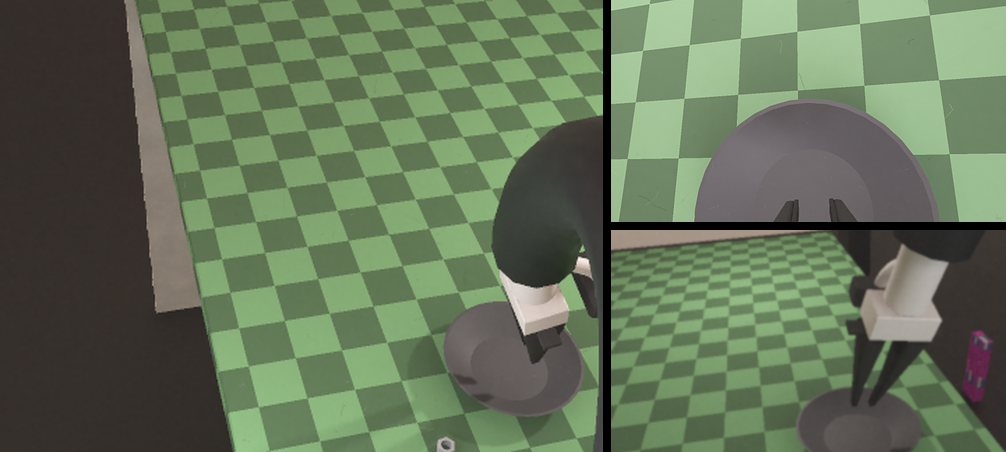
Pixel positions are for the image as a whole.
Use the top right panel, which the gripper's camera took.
Q: Tell me if the plate located at (814, 168) is nearer to the camera than 7.4 cm. Answer yes or no.
A: no
Q: From this vantage point, how far off is the spot at pixel (651, 190)?
A: roughly 17.7 cm
Q: How much is the distance from the plate located at (814, 168) to the spot at pixel (986, 149)?
A: roughly 11.2 cm
Q: distance camera the spot at pixel (649, 46)
A: roughly 20.7 cm
Q: Is the camera more than 10 cm away from the spot at pixel (829, 125)? Answer yes or no.
A: yes
